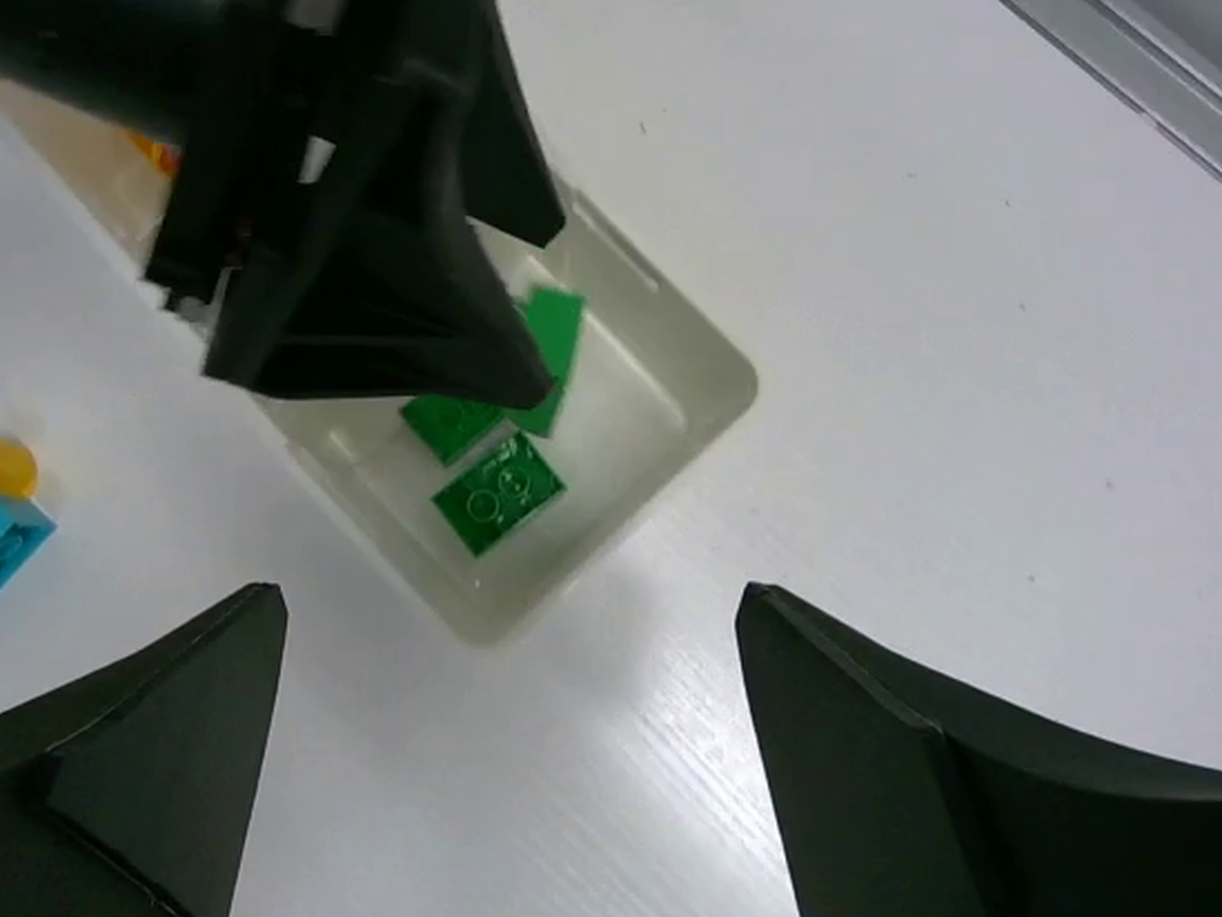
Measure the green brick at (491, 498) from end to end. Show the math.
True span ≈ 4.6 cm
Edge pixels: (455, 527), (542, 459)
Span in the image = √((542 - 455)² + (527 - 459)²) = 110 px
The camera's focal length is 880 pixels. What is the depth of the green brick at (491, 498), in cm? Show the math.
Depth = focal length · true span / span in the image = 880 · 4.6 / 110 = 36.8 cm
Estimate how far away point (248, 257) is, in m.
0.162
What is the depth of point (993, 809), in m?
0.070
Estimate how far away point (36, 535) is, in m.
0.381
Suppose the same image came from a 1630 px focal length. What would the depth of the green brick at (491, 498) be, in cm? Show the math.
Depth = focal length · true span / span in the image = 1630 · 4.6 / 110 = 68.2 cm
